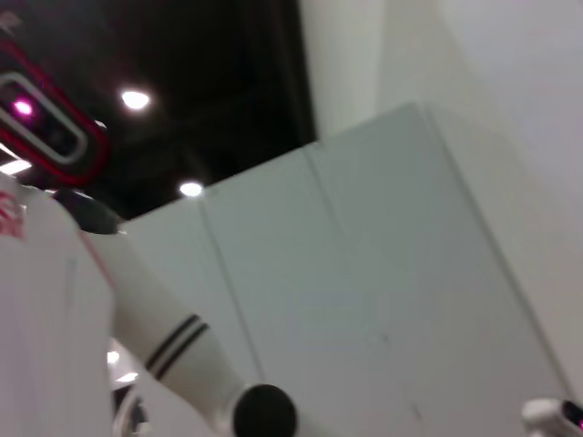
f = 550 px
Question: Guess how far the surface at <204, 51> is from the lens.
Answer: Roughly 170.8 inches.

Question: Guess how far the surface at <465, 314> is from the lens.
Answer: Roughly 54.4 inches.

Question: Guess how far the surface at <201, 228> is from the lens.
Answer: Roughly 61.4 inches.

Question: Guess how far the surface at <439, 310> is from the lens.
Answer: Roughly 55.1 inches.

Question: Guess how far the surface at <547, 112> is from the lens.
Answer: Roughly 36.8 inches.

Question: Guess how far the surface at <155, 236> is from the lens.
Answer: Roughly 62.1 inches.

